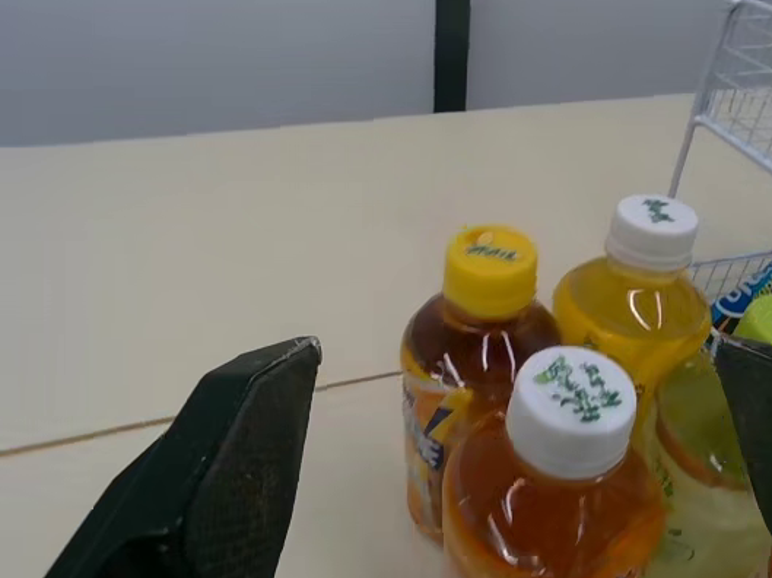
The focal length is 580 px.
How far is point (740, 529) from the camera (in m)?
0.173
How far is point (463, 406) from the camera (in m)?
0.190
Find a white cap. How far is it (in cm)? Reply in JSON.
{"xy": [572, 405], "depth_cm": 13.1}
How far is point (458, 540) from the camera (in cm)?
15.2
